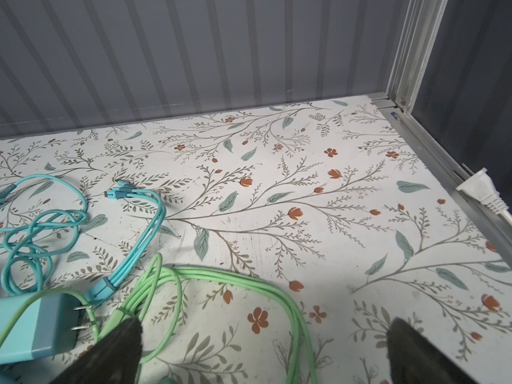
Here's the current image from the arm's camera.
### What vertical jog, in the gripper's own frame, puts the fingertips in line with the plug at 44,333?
down by 7.4 cm

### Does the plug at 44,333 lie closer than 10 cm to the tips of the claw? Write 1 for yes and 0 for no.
0

